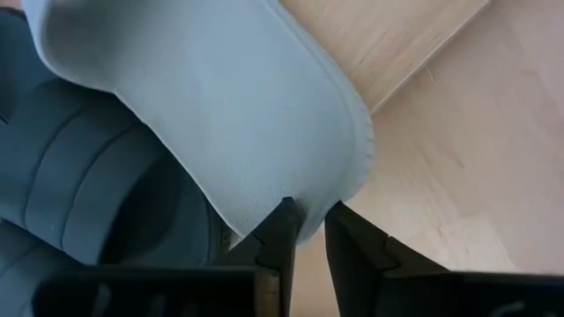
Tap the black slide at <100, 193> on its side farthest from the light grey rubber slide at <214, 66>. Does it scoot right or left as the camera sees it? right
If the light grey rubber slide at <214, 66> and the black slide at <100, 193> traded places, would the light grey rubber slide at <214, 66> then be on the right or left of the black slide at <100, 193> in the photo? left
